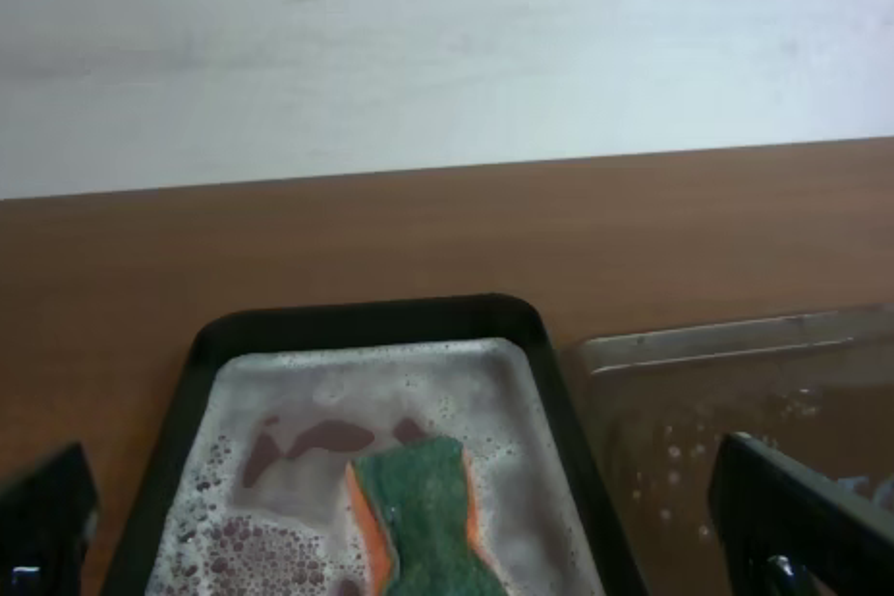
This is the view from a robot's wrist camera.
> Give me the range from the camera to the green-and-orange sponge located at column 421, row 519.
247 mm
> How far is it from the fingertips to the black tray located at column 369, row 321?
270 mm
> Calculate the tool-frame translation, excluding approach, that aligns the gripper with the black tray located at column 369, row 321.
22 mm to the left and 125 mm down
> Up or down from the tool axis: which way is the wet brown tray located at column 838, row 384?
Down
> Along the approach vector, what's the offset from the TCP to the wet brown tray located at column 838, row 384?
200 mm
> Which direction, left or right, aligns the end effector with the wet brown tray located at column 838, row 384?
Right
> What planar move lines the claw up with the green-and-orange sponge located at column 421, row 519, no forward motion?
6 mm to the right and 132 mm down
